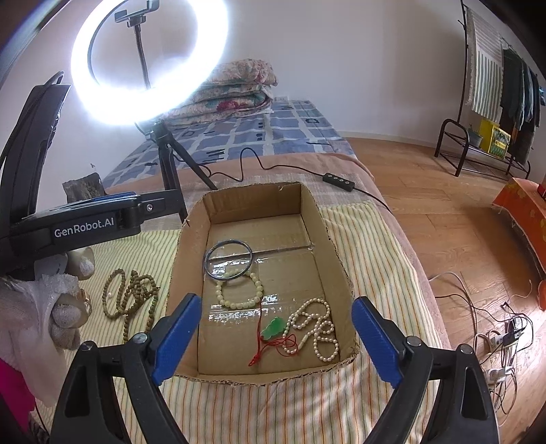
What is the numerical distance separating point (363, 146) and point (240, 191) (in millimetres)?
1406

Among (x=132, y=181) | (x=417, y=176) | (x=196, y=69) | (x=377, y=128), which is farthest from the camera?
(x=377, y=128)

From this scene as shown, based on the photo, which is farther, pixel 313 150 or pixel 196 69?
pixel 313 150

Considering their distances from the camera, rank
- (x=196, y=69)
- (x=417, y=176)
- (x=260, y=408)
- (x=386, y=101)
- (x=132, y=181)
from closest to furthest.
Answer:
(x=260, y=408) < (x=196, y=69) < (x=132, y=181) < (x=417, y=176) < (x=386, y=101)

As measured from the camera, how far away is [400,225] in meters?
0.780

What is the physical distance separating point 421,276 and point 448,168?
1.549m

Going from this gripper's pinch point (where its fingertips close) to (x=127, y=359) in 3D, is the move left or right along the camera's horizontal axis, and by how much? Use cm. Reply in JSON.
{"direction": "left", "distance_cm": 5.5}

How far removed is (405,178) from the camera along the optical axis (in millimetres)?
1046

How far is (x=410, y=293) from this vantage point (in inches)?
9.00

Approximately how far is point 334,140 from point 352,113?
3.379 ft

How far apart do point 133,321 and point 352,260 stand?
32.3 cm

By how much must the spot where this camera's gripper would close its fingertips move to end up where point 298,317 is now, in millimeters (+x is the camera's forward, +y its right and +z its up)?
(93, 25, -52)

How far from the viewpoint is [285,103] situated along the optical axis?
3.895ft

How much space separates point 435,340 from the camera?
0.182 metres

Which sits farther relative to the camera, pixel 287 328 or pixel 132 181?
pixel 132 181

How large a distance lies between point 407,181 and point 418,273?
100.8cm

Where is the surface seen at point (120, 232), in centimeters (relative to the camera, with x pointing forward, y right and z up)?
(9.0, -8.2, 0.3)

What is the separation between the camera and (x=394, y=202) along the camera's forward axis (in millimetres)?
892

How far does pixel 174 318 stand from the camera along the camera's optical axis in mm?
84

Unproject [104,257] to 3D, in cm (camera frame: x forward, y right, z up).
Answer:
(31.8, -34.2, -4.0)

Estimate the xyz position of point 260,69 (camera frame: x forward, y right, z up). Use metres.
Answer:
(0.776, -0.068, 0.816)

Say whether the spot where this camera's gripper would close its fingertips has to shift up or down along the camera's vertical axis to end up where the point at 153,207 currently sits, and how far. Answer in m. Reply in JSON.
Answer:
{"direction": "up", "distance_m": 0.057}

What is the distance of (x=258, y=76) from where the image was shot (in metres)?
0.784

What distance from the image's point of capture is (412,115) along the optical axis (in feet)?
4.131

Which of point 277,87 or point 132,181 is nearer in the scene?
point 132,181

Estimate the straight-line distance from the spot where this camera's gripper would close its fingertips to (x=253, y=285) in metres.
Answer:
0.137

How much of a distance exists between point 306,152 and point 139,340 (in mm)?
594
